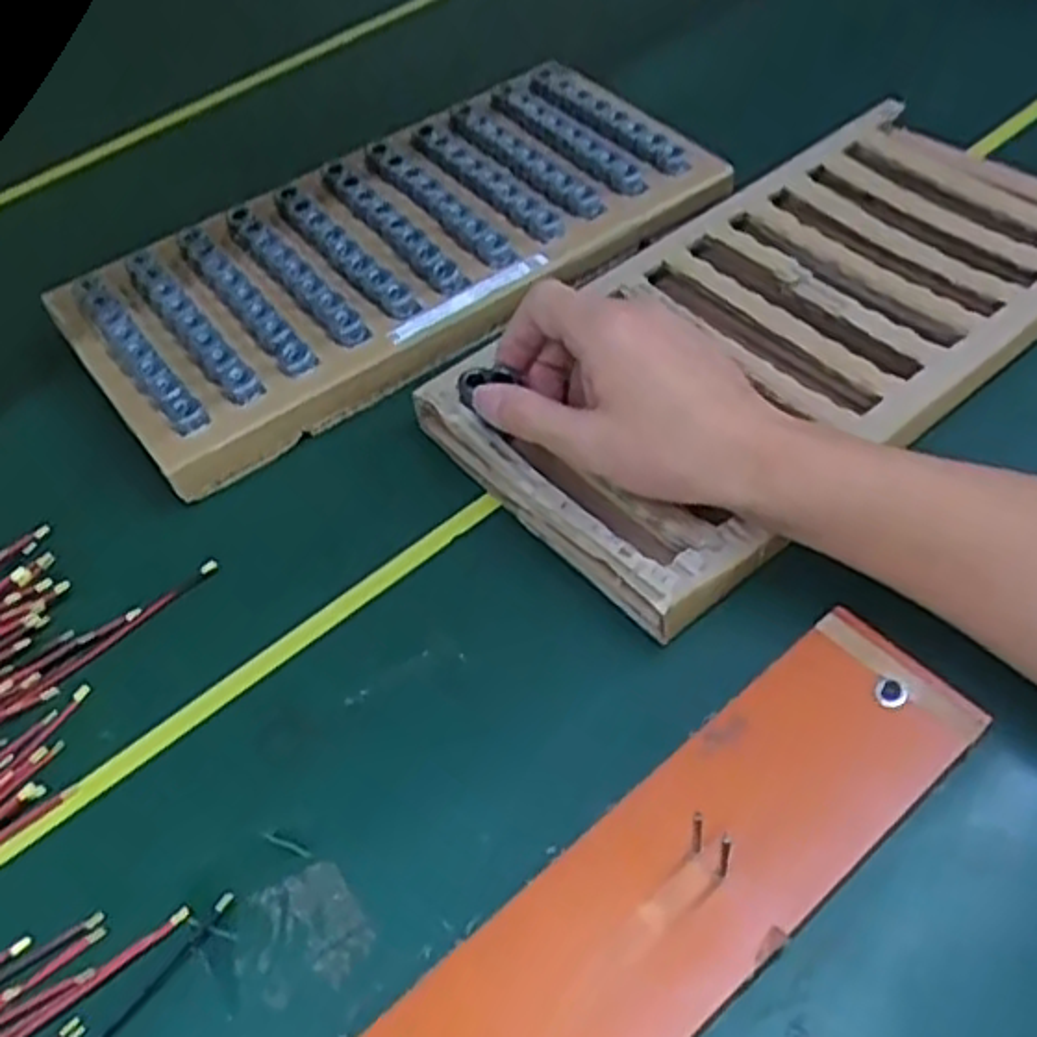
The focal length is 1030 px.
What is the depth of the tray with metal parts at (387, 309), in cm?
58.4
